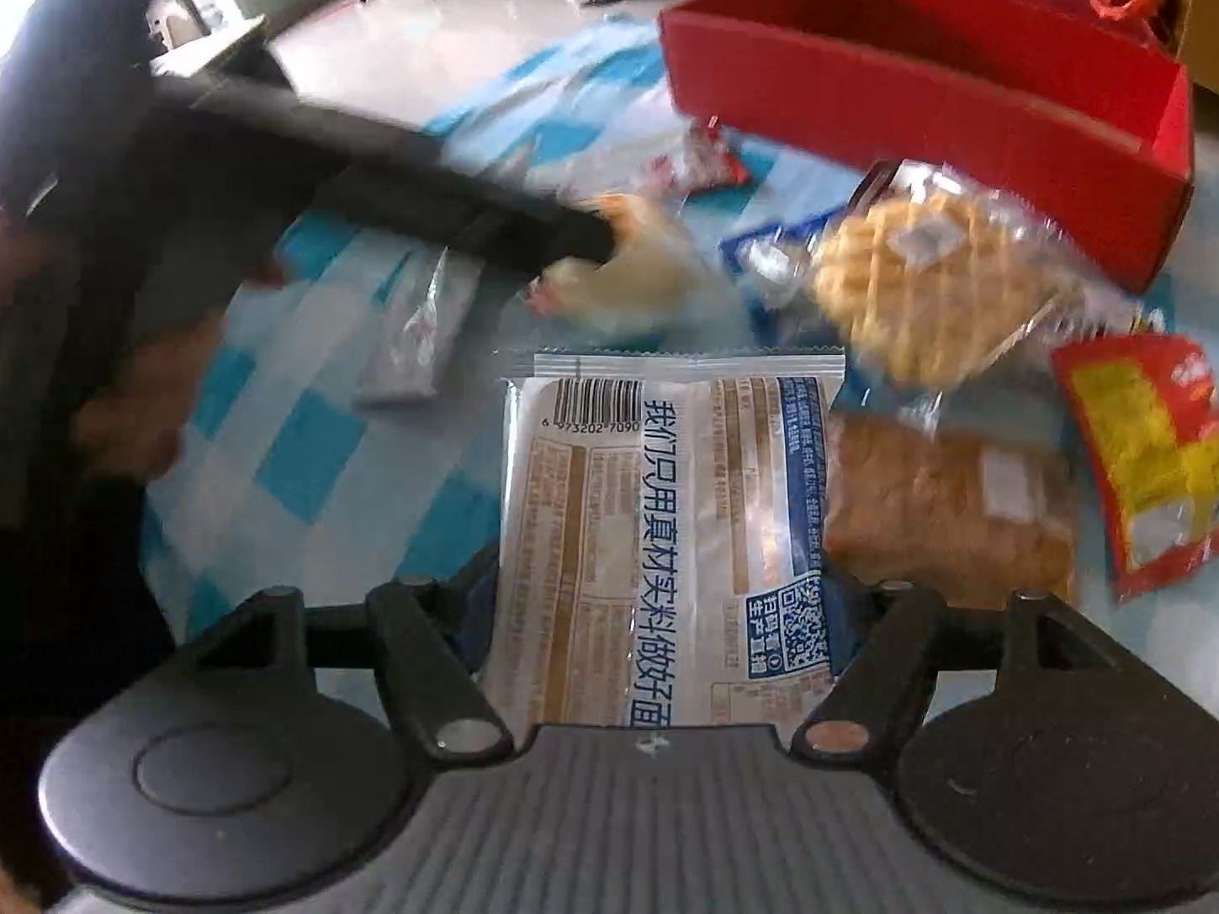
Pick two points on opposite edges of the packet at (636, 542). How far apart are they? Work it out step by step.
Actual span ≈ 6.6 cm
Edge pixels: (501, 537), (821, 551)
Span in pixels = √((821 - 501)² + (551 - 537)²) = 320 px
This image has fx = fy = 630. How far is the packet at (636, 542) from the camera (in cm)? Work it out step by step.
Depth = focal length × actual span / span in pixels = 630 × 6.6 / 320 = 13.0 cm
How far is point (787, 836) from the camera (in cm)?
4.3
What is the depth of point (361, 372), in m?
0.280
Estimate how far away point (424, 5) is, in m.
1.522
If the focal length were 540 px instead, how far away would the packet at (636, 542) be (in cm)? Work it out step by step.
Depth = focal length × actual span / span in pixels = 540 × 6.6 / 320 = 11.1 cm
